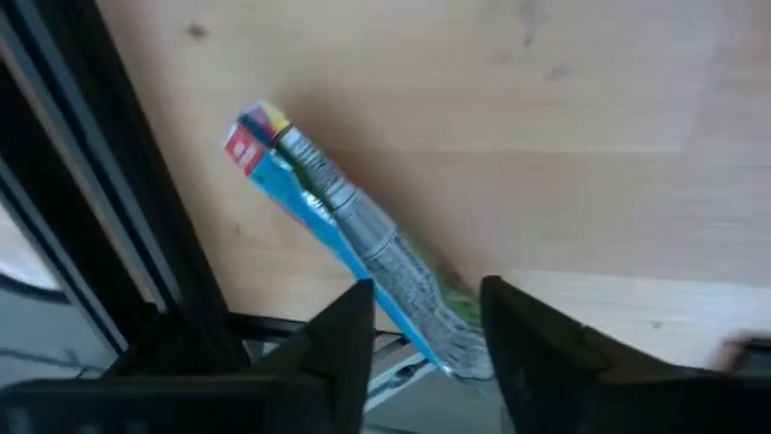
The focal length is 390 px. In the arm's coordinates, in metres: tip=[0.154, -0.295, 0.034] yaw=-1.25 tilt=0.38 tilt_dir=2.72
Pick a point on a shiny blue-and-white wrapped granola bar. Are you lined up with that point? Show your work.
Shiny blue-and-white wrapped granola bar: at (349, 229)
Going straight down, the gripper lands at: (446, 208)
Gap right in the image: about -0.031 m
Gap up in the image: about 0.000 m
Image right, in the arm's axes = (cos(yaw), sin(yaw)) = (cos(-1.25), sin(-1.25)) = (0.315, -0.949)
Image up, in the arm's axes = (-sin(yaw), cos(yaw)) = (0.949, 0.315)
Move = gap right * image right + gap up * image up = -0.031 * (0.315, -0.949) + 0.000 * (0.949, 0.315) = (-0.010, 0.029) m
New position = tip + move = (0.154, -0.295) + (-0.010, 0.029) = (0.144, -0.266) m
Length of the move = sqrt((-0.010)^2 + 0.029^2) = 0.031 m
Lined up (within 0.02 m)? 0.031 >= 0.02, so no
